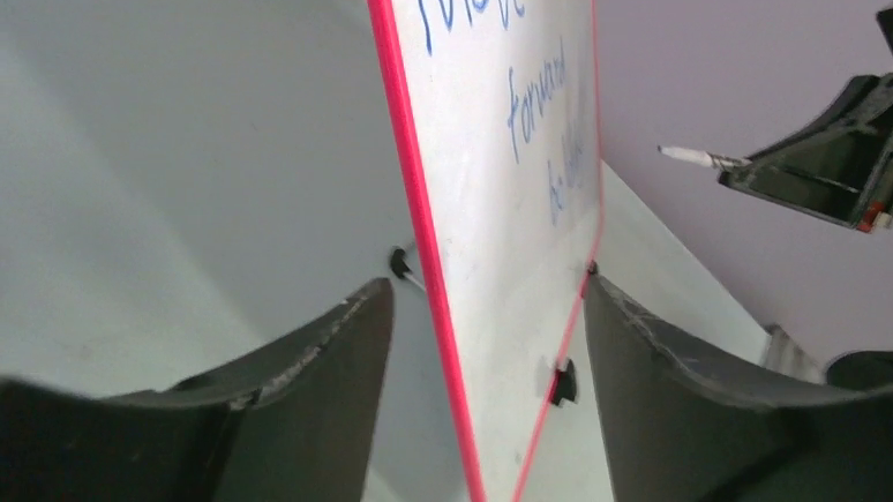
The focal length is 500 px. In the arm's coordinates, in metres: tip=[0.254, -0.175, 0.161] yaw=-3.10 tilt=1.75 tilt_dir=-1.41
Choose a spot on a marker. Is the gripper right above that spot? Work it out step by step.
Marker: pixel (718, 162)
Spot straight below the gripper: (301, 494)
Error right in the image ~ 0.167 m
Error up in the image ~ 0.187 m
Image right, in the arm's axes = (cos(yaw), sin(yaw)) = (cos(-3.10), sin(-3.10)) = (-0.999, -0.042)
Image up, in the arm's axes = (-sin(yaw), cos(yaw)) = (0.042, -0.999)
Move = error right * image right + error up * image up = 0.167 * (-0.999, -0.042) + 0.187 * (0.042, -0.999) = (-0.159, -0.194) m
New position = tip + move = (0.254, -0.175) + (-0.159, -0.194) = (0.095, -0.369) m
Distance to move = sqrt((-0.159)**2 + (-0.194)**2) = 0.251 m
Lined up (within 0.02 m)? 0.251 >= 0.02, so no
